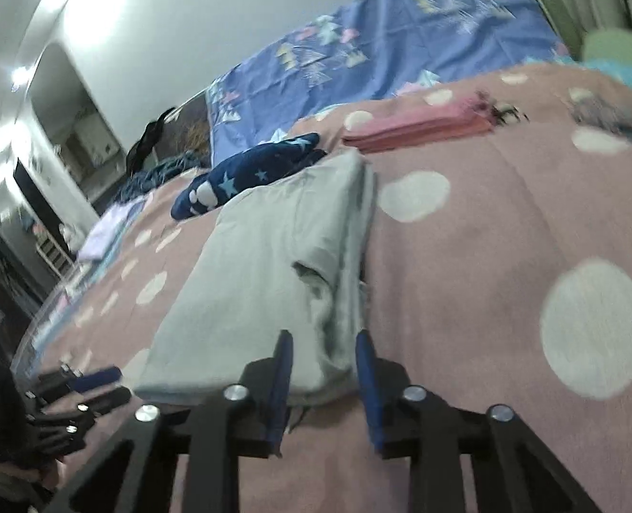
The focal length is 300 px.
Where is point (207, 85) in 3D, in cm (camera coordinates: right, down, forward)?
(-58.2, -91.6, 130.2)

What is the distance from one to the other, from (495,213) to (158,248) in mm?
589

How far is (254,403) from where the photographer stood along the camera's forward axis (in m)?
0.076

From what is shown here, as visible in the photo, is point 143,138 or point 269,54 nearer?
point 269,54

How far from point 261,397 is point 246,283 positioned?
0.178 m

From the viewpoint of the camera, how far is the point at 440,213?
213 mm

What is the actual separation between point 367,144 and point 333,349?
30.6cm

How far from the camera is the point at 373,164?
0.333 meters

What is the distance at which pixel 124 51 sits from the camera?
1.234m

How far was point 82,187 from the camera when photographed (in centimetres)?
281.5

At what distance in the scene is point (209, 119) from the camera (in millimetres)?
1209

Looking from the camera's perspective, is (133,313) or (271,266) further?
(133,313)

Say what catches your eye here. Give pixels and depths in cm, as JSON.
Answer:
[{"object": "folded pink cloth", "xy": [421, 124], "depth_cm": 33.0}]

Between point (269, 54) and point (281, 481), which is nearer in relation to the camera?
point (281, 481)

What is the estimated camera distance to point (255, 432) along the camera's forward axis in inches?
2.62

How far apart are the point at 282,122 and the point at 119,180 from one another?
9.037ft

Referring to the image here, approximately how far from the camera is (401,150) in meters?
0.331

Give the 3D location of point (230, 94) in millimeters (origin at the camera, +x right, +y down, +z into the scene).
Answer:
(-393, -737, 1150)
